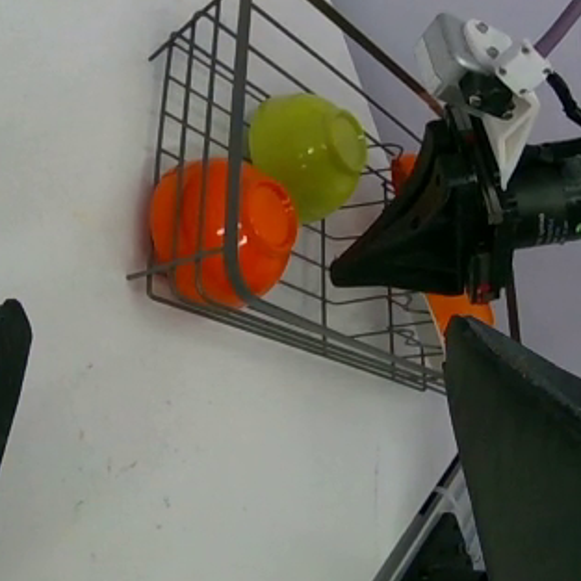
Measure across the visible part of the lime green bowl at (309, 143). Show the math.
Physical span ~ 10.2 cm
Edge pixels: (267, 98), (349, 194)
Span in pixels = sqrt((349 - 267)**2 + (194 - 98)**2) = 126 px
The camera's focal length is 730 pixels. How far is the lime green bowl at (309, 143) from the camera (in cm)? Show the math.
Depth = focal length * physical span / span in pixels = 730 * 10.2 / 126 = 59.1 cm
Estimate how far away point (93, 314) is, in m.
0.452
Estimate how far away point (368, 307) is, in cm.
69.9
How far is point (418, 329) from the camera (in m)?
0.721
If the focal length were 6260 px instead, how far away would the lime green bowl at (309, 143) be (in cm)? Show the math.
Depth = focal length * physical span / span in pixels = 6260 * 10.2 / 126 = 506.8 cm
